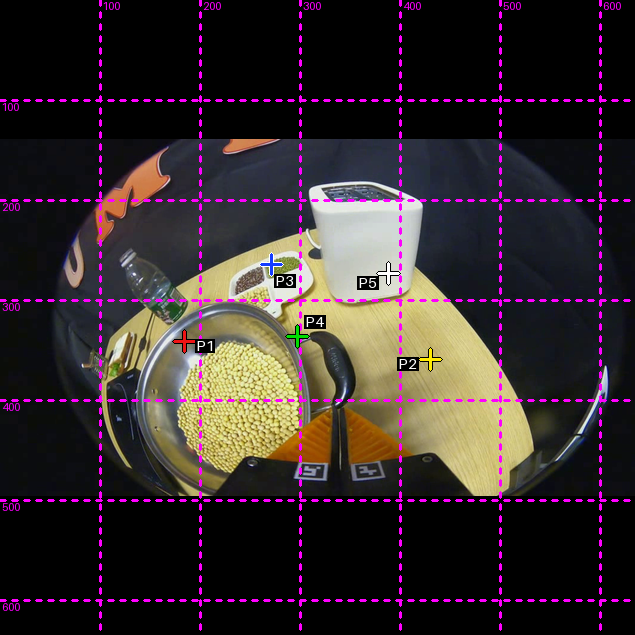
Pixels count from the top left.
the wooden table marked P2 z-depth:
18.0 cm
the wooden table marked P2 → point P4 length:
16.4 cm
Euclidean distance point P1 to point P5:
30.4 cm
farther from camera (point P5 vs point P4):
point P4
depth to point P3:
36.2 cm
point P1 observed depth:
23.8 cm
